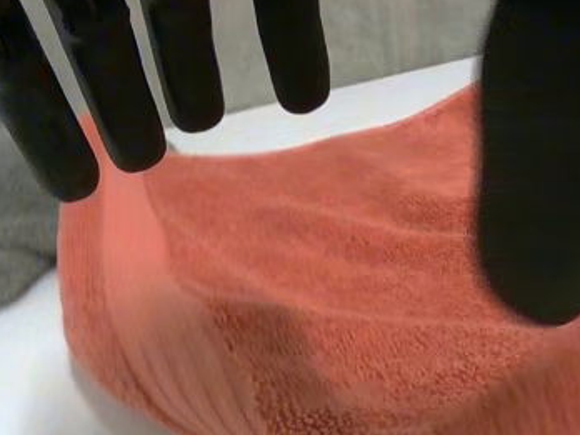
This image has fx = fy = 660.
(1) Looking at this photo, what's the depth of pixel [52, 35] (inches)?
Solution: 24.3
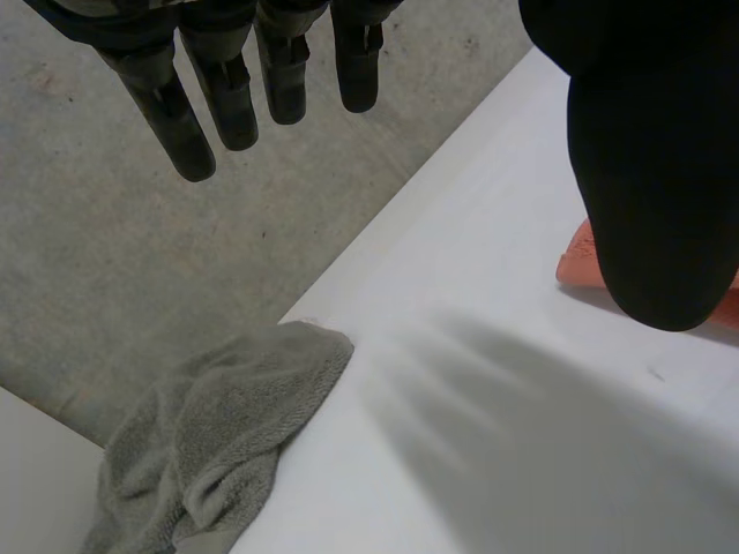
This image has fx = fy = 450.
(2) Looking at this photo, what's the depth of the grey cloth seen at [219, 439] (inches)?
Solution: 13.4
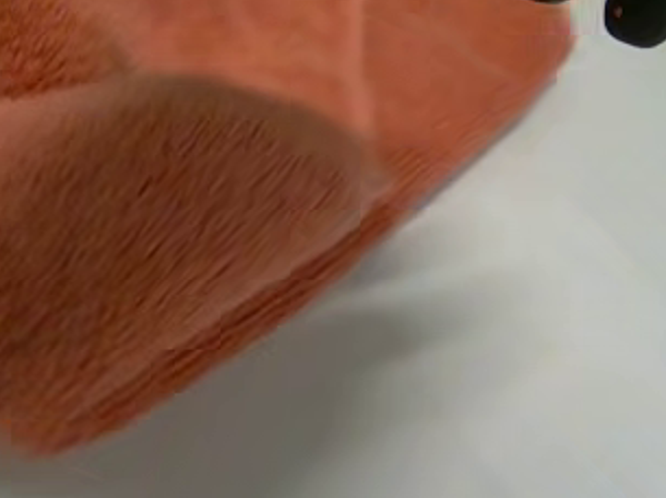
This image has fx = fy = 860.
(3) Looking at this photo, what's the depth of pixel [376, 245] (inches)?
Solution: 9.7
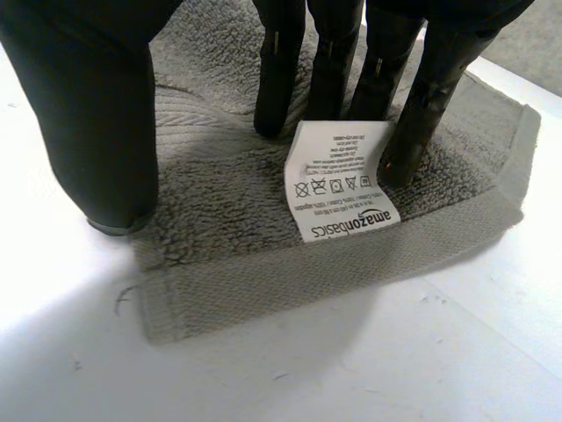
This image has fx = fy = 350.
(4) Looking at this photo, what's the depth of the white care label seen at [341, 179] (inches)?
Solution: 5.5
